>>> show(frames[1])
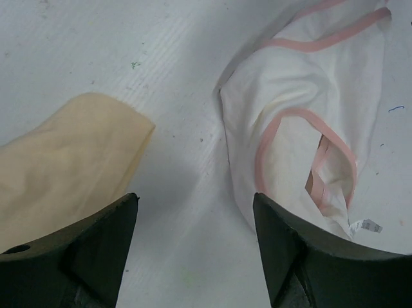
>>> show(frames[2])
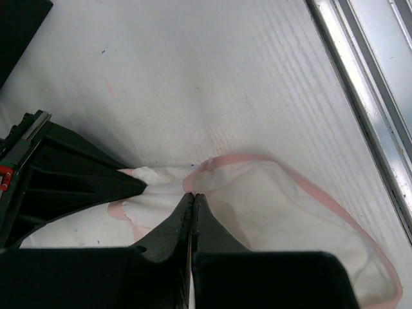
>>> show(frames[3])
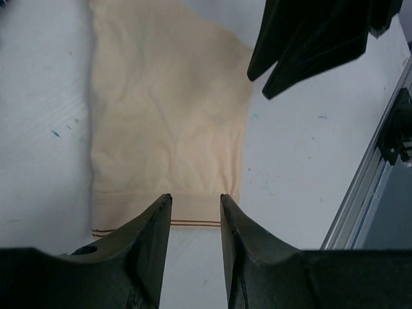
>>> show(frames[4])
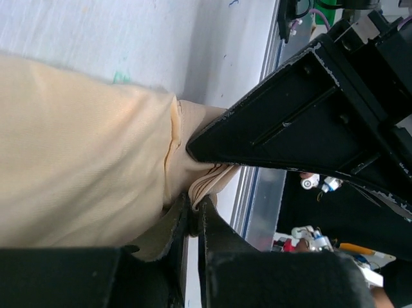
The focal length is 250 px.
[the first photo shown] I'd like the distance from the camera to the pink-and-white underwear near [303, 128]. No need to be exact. 9 inches
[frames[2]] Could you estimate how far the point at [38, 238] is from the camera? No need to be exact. 10 inches
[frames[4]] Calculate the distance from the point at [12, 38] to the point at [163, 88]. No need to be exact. 3 inches
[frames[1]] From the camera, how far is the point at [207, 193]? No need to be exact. 8 inches
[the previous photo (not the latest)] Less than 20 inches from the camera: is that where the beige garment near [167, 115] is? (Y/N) Y
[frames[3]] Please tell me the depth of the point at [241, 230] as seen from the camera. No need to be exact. 4 inches
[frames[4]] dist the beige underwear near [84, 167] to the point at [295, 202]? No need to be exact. 39 inches
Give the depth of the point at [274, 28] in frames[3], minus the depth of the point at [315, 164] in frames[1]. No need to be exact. -2 inches
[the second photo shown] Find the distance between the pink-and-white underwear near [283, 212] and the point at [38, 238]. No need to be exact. 10 inches
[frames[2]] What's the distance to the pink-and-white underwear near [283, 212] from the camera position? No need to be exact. 8 inches
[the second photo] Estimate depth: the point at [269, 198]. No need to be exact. 8 inches
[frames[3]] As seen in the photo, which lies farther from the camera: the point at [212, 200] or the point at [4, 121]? the point at [212, 200]
